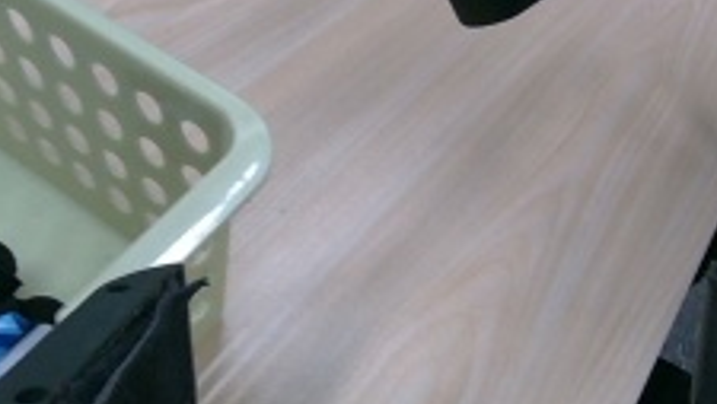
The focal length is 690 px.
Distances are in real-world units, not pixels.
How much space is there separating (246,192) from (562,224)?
15.9 cm

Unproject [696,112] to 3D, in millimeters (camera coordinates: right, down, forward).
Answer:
(160, -42, 322)

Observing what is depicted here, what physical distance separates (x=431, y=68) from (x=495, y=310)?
12.7 cm

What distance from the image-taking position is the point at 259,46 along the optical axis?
30.9cm

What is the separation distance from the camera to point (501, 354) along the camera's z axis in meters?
0.228

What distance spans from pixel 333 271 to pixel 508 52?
0.157 meters

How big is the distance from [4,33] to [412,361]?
15.2 centimetres

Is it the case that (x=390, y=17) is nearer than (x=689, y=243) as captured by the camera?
No

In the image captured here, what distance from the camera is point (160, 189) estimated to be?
0.651 ft

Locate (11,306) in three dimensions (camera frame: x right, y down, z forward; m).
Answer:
(-0.094, 0.029, 0.189)

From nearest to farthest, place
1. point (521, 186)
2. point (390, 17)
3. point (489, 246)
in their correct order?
point (489, 246)
point (521, 186)
point (390, 17)

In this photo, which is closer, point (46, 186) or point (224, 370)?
point (224, 370)

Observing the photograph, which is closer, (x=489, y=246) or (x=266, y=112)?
(x=489, y=246)

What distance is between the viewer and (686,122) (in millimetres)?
317

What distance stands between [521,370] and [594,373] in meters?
0.026

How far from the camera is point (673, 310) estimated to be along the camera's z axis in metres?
0.249

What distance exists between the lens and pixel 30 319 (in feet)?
0.618

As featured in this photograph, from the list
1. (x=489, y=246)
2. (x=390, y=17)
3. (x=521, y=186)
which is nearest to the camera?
(x=489, y=246)

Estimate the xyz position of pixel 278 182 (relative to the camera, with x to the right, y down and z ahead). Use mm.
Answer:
(-29, -7, 261)

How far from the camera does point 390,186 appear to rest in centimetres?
26.9

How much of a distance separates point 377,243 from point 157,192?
8.3 cm

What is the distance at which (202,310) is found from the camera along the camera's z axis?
198 millimetres

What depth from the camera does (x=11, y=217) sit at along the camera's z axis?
0.231 metres
